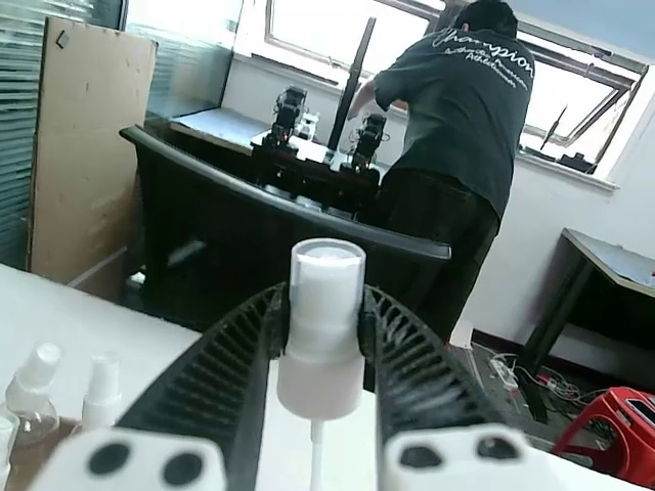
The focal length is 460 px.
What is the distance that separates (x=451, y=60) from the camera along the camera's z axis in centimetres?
104.3

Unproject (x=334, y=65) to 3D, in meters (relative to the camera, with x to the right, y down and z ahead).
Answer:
(-0.016, -0.763, 1.961)

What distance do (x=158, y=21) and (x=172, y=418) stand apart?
1.510 meters

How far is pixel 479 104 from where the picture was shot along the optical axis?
1.016 m

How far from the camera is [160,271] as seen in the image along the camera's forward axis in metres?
0.701

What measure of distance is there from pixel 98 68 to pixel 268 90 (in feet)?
3.197

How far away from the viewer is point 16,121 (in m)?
0.950

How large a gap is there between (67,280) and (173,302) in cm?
64.9

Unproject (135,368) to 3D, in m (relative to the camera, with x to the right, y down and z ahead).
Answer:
(-0.207, 0.126, 0.474)

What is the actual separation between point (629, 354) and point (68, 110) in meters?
2.284

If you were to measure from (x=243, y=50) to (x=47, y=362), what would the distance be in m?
1.972

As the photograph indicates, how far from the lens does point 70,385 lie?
16.96 inches

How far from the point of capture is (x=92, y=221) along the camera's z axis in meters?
1.218

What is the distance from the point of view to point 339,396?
139 mm

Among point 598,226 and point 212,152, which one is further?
point 598,226

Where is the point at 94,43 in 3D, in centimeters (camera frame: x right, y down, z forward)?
(-54.7, -45.5, 104.0)

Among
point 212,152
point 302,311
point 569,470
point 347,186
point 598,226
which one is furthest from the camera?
point 598,226

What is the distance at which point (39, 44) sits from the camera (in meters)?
0.948

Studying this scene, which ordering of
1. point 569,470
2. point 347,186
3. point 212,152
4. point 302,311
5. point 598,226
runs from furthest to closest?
point 598,226 → point 212,152 → point 347,186 → point 569,470 → point 302,311

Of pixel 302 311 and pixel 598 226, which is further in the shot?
pixel 598 226

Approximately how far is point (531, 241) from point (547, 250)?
7.5 cm

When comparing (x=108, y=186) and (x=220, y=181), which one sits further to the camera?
(x=108, y=186)

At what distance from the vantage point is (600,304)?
6.440ft
